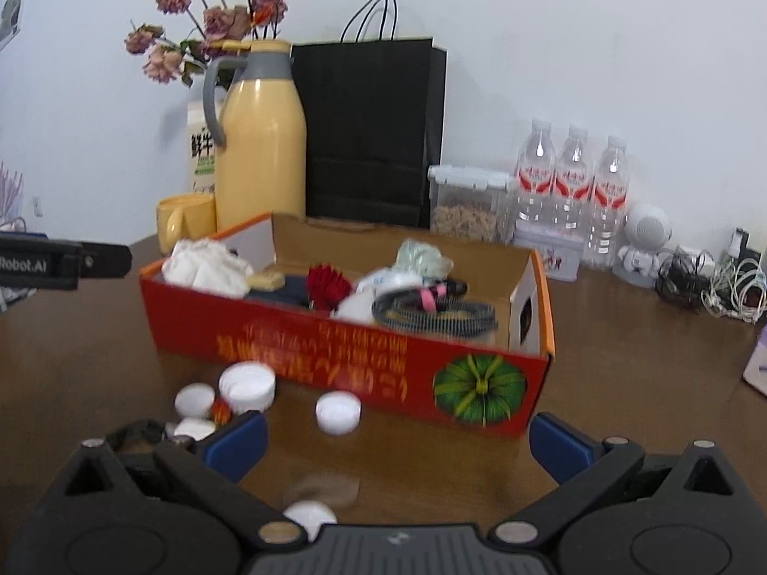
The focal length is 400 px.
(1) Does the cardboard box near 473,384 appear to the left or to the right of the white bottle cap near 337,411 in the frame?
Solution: Right.
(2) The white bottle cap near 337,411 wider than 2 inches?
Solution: No.
